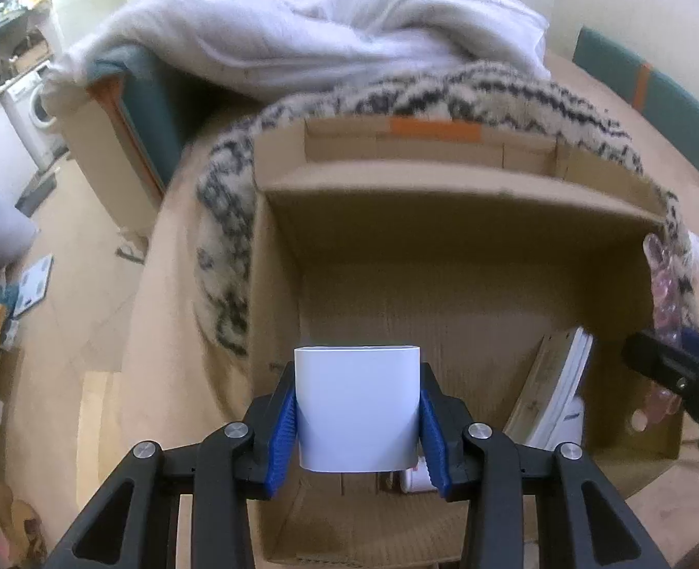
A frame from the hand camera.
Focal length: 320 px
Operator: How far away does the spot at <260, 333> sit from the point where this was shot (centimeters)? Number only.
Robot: 14.0
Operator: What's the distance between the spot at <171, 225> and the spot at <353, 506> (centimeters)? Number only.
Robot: 36.7
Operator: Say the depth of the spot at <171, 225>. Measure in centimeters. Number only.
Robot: 35.5
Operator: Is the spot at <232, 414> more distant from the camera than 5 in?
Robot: Yes
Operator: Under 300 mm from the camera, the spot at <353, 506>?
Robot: Yes
